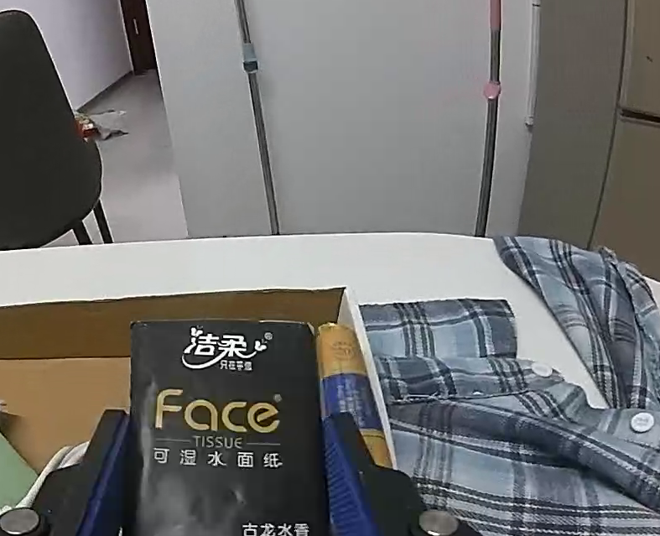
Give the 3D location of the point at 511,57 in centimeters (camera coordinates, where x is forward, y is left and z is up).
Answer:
(114.9, -47.0, 51.2)

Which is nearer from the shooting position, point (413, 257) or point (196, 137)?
point (413, 257)

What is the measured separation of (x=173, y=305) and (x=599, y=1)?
0.90m

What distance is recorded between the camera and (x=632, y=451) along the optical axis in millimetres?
180

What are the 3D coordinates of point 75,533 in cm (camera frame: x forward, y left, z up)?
(7.2, 4.2, -4.6)

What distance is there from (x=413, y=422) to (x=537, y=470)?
65 millimetres

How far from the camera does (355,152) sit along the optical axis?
1320 millimetres

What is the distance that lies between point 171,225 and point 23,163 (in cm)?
107.9

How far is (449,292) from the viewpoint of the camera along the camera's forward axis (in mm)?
323

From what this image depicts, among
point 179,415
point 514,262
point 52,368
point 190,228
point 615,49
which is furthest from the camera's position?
point 190,228

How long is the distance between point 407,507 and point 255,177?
52.54 inches

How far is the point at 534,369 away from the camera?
25.9 centimetres

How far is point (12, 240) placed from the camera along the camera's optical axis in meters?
0.97

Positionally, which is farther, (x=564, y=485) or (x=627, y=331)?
(x=627, y=331)

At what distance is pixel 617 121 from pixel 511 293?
2.074 ft

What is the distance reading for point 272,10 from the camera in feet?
3.67

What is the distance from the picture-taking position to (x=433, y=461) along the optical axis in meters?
0.21

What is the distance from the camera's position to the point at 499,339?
0.28 metres

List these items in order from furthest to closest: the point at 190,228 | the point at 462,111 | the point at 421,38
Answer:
1. the point at 190,228
2. the point at 462,111
3. the point at 421,38

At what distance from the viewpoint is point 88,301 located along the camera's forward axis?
9.31 inches

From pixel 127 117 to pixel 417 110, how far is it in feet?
7.92

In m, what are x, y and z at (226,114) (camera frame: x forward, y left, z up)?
(1.271, 0.257, 0.398)

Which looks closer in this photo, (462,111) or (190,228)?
(462,111)
